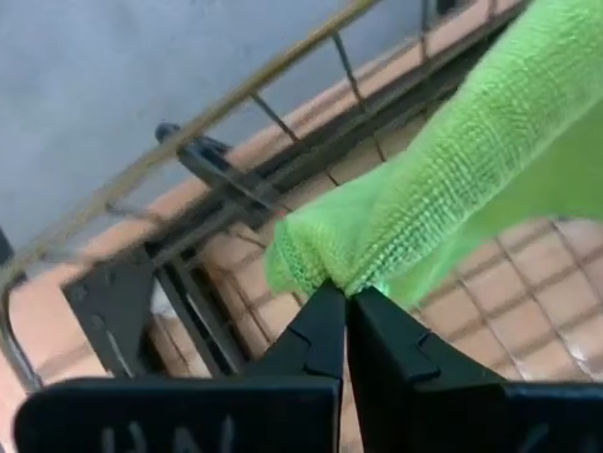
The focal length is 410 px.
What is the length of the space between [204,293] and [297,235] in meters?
0.138

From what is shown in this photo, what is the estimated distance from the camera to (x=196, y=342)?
0.746 ft

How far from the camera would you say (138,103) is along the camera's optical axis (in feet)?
3.570

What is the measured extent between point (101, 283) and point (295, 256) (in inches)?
6.52

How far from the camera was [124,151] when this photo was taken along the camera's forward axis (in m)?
1.096

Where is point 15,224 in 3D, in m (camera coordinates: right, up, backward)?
(-0.802, 0.005, -1.148)

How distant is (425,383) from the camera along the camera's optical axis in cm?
5.7

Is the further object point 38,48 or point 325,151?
point 38,48

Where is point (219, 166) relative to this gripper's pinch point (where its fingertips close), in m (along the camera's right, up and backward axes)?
(-0.056, 0.052, -0.107)

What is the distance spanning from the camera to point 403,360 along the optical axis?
0.063m

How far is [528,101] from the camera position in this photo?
0.094 meters

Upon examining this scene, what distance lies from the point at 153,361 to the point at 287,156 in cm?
14.1

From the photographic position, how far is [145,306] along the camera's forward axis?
22.9cm

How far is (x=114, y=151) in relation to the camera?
43.32 inches

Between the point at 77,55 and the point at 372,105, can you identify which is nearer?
the point at 372,105

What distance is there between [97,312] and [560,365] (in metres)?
0.259

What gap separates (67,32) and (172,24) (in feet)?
0.995

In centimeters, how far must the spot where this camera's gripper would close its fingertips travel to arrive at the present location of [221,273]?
14.8

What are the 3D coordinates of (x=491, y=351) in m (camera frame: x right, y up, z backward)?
(0.106, -0.069, -0.222)

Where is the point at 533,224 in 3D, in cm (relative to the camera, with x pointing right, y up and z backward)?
(12.5, 0.1, -21.5)

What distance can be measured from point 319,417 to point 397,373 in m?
0.030

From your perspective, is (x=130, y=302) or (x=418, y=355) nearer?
(x=418, y=355)

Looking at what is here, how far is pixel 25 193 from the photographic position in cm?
114.1

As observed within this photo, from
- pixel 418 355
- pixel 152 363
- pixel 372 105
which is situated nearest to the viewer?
pixel 418 355

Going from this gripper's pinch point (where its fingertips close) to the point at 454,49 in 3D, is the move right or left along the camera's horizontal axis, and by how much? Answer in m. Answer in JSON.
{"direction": "right", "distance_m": 0.064}

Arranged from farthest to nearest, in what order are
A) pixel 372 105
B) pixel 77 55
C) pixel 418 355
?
pixel 77 55, pixel 372 105, pixel 418 355

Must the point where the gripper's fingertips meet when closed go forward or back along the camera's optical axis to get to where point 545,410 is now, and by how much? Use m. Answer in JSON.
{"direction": "back", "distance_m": 0.075}
